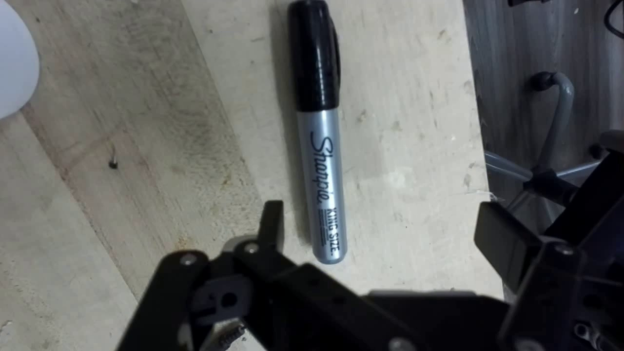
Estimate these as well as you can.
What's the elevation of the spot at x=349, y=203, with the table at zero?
0.0 cm
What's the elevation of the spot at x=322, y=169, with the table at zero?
1.8 cm
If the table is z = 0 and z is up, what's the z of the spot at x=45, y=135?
0.0 cm
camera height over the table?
19.4 cm
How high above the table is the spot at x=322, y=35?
1.8 cm
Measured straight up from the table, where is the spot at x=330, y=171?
1.8 cm
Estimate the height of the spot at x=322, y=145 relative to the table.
1.9 cm
